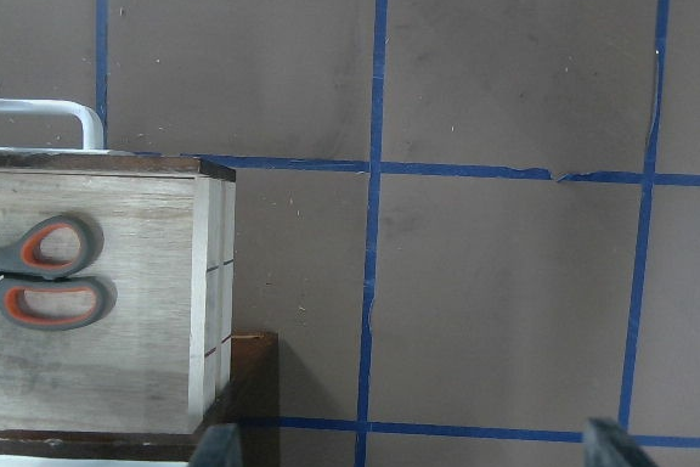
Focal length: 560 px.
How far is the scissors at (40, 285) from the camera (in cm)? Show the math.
Physical span ≈ 7.0 cm
Edges: (30, 229), (49, 329)
Span in pixels = √((49 - 30)² + (329 - 229)²) = 102 px
Distance from the camera = focal length · physical span / span in pixels = 560 · 7.0 / 102 = 38.4 cm
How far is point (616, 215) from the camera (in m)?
0.49
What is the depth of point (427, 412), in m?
0.52
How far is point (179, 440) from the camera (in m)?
0.34
